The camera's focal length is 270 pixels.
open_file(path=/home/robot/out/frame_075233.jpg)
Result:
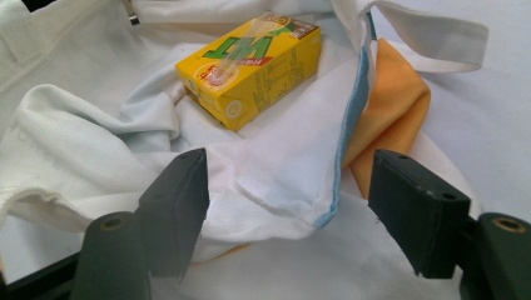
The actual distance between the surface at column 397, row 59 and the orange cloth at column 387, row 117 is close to 0.054 meters.
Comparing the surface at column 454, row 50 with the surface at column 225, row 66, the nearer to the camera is the surface at column 454, row 50.
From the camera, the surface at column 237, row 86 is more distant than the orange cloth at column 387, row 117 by 0.027 meters.
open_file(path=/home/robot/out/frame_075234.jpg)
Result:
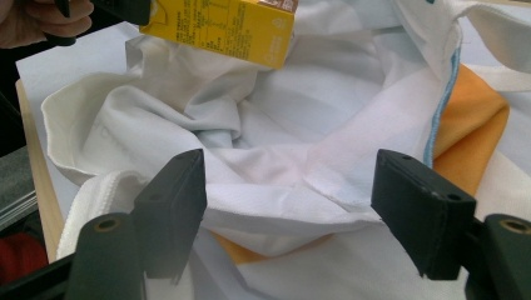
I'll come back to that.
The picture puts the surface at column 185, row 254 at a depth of 0.082 meters.
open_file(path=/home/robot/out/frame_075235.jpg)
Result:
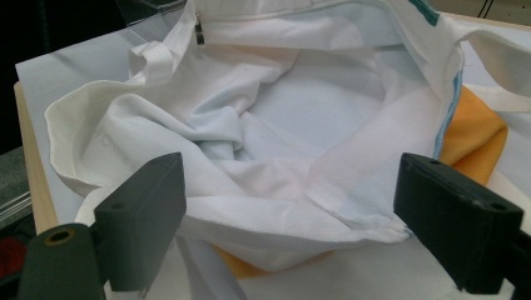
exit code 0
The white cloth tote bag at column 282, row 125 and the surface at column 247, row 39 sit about 0.111 meters from each other.
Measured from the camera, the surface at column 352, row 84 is 0.278 meters away.
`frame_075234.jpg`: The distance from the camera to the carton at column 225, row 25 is 0.184 meters.
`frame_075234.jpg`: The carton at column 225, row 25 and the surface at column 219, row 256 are 0.153 meters apart.
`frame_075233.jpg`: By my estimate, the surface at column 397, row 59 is 0.191 meters from the camera.
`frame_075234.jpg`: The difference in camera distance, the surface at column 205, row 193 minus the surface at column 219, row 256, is -0.068 meters.
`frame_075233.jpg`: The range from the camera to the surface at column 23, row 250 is 0.168 meters.
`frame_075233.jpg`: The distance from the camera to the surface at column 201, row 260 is 0.150 meters.
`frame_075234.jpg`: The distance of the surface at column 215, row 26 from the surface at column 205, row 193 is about 0.130 meters.
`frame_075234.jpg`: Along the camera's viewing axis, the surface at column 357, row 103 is 0.236 meters out.
